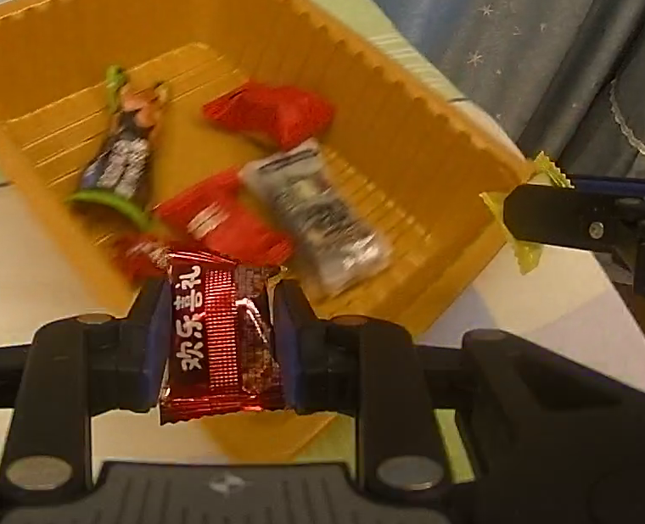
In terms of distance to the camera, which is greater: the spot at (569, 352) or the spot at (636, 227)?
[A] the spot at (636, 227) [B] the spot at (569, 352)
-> [B] the spot at (569, 352)
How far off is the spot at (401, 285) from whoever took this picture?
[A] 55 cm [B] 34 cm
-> [B] 34 cm
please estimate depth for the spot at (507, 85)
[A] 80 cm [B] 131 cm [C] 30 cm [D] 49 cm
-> [B] 131 cm
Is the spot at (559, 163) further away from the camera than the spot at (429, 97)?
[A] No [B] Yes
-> [B] Yes
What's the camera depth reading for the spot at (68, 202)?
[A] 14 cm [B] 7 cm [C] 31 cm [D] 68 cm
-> [C] 31 cm
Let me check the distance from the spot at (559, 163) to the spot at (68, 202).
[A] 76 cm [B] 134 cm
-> [B] 134 cm
